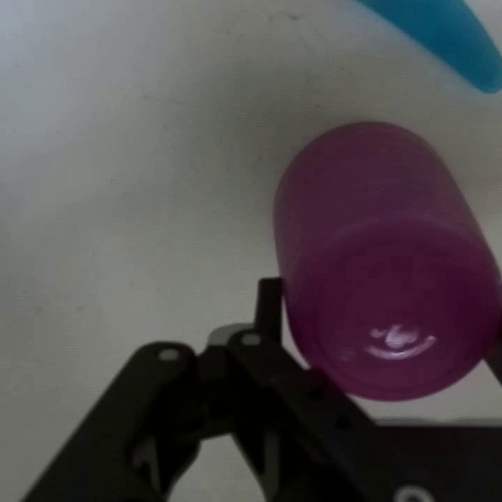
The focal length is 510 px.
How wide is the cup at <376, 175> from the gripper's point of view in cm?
About 5.8 cm across.
